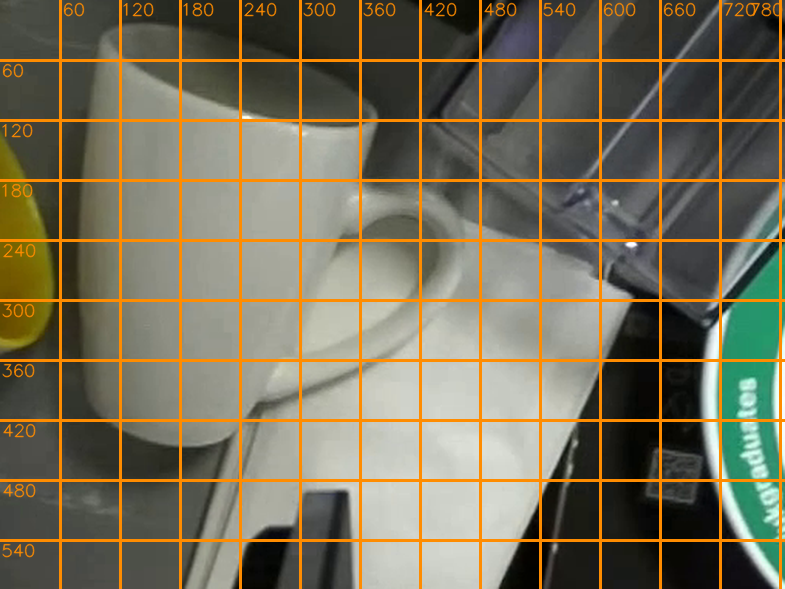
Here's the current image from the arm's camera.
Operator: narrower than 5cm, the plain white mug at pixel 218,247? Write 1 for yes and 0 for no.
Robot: 0
